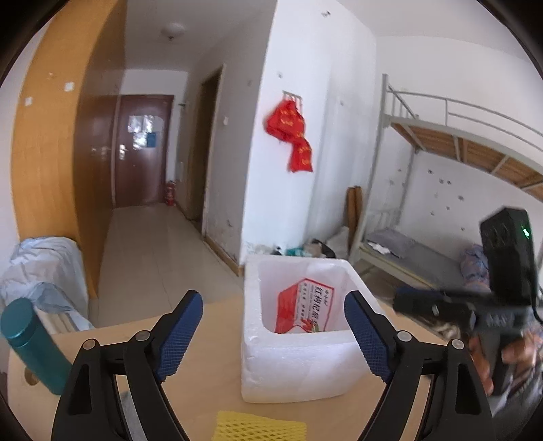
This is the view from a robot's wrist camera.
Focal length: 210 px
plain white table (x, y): Not in view.
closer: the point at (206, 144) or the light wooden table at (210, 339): light wooden table at (210, 339)
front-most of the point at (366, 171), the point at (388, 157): point at (388, 157)
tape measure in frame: No.
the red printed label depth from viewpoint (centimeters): 33
